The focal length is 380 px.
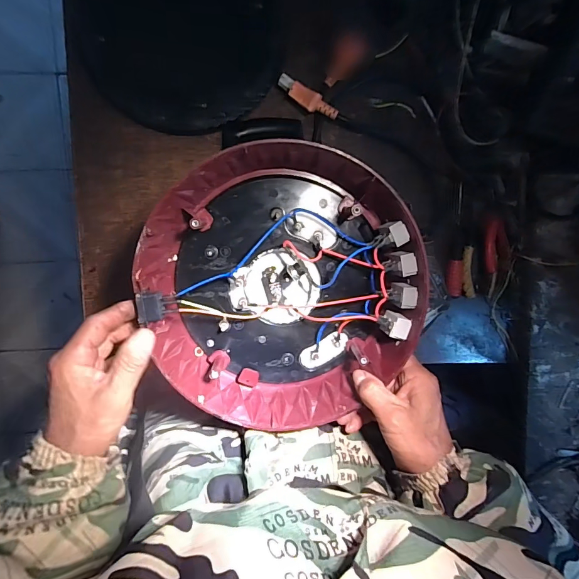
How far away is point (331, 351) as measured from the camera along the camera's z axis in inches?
16.47

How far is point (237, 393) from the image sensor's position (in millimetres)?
403

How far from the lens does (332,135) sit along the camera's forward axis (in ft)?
1.757

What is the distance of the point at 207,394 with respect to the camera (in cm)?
38.2

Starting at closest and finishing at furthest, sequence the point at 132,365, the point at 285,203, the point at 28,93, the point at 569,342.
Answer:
the point at 132,365 → the point at 285,203 → the point at 569,342 → the point at 28,93

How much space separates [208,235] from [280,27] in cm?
32.3

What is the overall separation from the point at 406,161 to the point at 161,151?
1.130 feet

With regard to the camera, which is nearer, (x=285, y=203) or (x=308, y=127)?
(x=285, y=203)

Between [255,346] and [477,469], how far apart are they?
0.231m

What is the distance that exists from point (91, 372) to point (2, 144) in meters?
1.258

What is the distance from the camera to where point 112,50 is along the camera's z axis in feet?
1.575

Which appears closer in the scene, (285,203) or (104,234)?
(285,203)

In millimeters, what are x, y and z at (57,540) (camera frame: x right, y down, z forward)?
(-174, 188, 287)

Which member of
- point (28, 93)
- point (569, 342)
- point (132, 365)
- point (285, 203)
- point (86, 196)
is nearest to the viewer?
point (132, 365)

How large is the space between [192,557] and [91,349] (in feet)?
0.613

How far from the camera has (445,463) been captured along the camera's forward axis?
331mm

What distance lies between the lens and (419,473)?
334 millimetres

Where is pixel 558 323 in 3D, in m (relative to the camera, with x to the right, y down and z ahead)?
(0.403, 0.051, 0.575)

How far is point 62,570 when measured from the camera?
0.285 metres

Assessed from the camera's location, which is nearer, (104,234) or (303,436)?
(303,436)

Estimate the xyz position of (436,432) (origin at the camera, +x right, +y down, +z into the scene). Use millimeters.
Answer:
(131, 128, 341)

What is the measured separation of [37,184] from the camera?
1.205 metres

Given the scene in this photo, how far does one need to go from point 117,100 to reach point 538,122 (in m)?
0.562
